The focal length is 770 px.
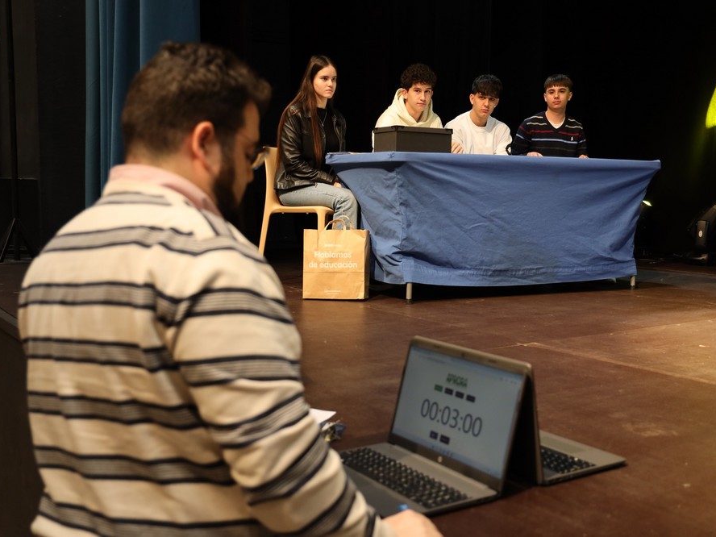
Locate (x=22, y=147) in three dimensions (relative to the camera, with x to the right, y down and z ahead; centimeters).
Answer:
(-206, -74, 474)

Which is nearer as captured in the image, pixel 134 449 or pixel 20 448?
pixel 134 449

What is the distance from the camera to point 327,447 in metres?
0.73

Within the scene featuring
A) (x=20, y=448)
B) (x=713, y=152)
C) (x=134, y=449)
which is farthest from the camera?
(x=713, y=152)

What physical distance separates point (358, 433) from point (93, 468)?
927mm

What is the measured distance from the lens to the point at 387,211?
3.47m

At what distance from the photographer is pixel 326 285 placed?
3479 millimetres

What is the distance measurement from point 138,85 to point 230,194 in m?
0.14

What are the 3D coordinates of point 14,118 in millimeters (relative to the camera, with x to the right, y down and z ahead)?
(-1678, -732, 3785)

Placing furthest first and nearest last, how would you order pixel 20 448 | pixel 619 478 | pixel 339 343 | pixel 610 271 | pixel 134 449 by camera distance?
pixel 610 271 > pixel 339 343 > pixel 20 448 > pixel 619 478 > pixel 134 449

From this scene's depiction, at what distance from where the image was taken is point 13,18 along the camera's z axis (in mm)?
4684

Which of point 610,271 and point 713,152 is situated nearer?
point 610,271

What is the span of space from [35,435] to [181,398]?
9.2 inches

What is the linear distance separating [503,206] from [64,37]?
259cm

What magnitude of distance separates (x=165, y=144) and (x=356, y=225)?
309 cm

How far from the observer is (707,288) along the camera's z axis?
13.8 feet

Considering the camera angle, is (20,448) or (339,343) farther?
(339,343)

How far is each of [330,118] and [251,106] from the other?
3.33m

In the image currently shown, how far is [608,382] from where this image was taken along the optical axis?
209cm

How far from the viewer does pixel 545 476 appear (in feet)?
4.39

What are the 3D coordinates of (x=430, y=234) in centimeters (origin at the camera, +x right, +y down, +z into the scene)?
(32, -15, 344)

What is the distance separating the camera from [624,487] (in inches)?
53.9

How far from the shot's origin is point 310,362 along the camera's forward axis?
2284 millimetres
